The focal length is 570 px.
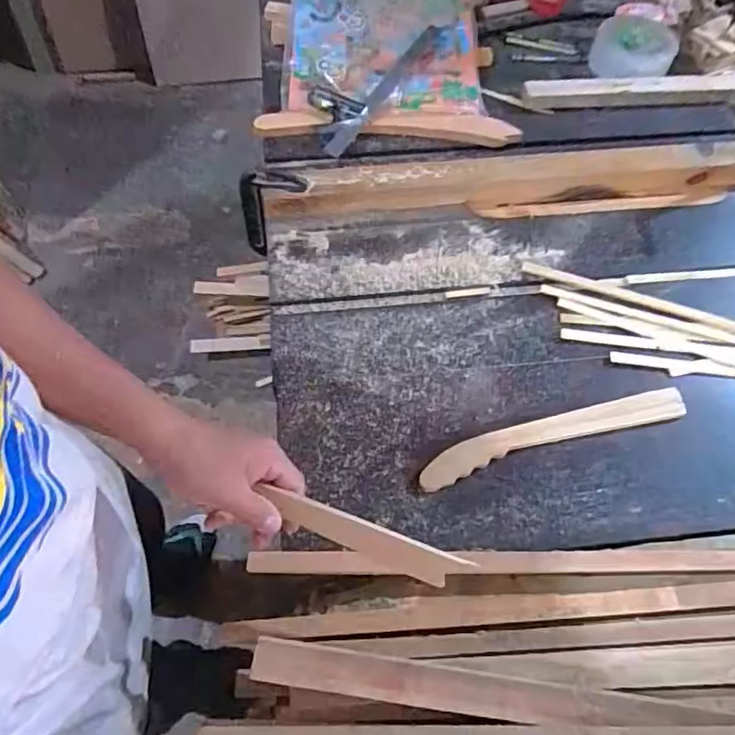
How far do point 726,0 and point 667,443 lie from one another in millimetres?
2162

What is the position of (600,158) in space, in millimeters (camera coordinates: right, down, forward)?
(328, -294, 797)

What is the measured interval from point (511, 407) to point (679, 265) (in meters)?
0.33

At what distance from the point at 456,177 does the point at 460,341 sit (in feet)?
0.76

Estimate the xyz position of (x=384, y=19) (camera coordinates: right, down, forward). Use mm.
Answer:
(29, -595, 970)

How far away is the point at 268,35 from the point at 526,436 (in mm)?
858

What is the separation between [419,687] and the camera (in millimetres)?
476

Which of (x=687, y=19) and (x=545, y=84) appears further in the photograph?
(x=687, y=19)

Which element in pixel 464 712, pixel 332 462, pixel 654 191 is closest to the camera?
pixel 464 712

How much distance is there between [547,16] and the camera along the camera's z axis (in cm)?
99.9

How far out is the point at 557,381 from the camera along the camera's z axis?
0.68 meters

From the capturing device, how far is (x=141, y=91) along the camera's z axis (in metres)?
2.54

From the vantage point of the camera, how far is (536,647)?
0.52 metres

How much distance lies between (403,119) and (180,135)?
5.211ft

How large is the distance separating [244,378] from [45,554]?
4.349 ft

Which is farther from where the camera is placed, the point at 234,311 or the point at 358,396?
the point at 234,311

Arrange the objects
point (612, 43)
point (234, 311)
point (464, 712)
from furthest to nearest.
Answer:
point (234, 311) → point (612, 43) → point (464, 712)

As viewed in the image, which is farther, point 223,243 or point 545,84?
point 223,243

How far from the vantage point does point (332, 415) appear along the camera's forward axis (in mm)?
651

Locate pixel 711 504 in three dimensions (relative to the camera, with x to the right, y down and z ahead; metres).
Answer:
(0.368, 0.147, 0.608)

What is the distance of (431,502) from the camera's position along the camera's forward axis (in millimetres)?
602

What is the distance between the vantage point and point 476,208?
31.61 inches

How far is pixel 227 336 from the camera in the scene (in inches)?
64.69
